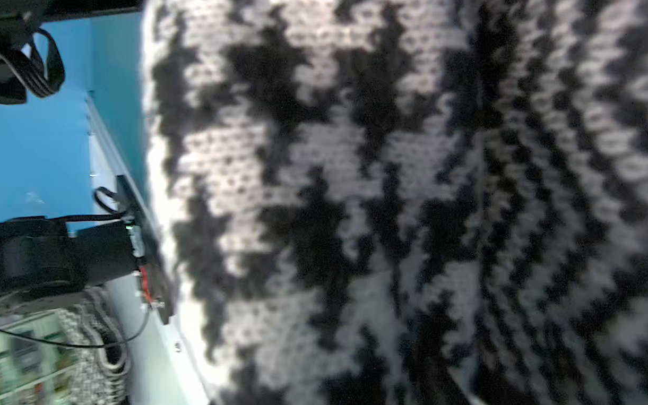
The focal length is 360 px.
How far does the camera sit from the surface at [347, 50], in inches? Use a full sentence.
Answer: The surface at [347, 50] appears at a camera distance of 2.4 in.
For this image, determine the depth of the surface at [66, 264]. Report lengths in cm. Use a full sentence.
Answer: Relative to the camera, the surface at [66, 264] sits at a depth of 36.8 cm.
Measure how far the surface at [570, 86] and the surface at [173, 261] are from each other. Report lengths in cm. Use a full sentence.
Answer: The vector from the surface at [570, 86] to the surface at [173, 261] has a length of 7.9 cm.
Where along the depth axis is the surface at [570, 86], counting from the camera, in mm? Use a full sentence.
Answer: Seen from the camera, the surface at [570, 86] lies at a depth of 66 mm.
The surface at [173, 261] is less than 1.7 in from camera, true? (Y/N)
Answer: N
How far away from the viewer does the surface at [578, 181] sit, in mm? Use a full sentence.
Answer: The range from the camera to the surface at [578, 181] is 71 mm.
